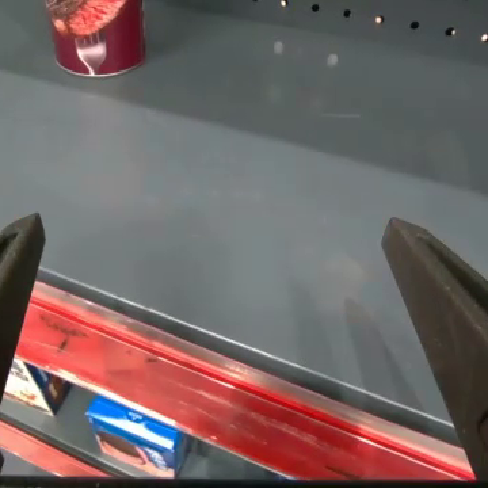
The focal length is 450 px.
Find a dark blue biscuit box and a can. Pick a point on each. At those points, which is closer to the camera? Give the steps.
Dark blue biscuit box: at (140, 441), depth ≈ 44.2 cm
Can: at (98, 26), depth ≈ 27.1 cm
Depths: 27.1 < 44.2
Answer: can
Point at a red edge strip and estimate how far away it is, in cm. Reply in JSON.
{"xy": [282, 426], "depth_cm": 16.7}
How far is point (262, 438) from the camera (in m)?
0.176
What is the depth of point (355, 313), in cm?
17.9
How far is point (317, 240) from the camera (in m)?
0.203
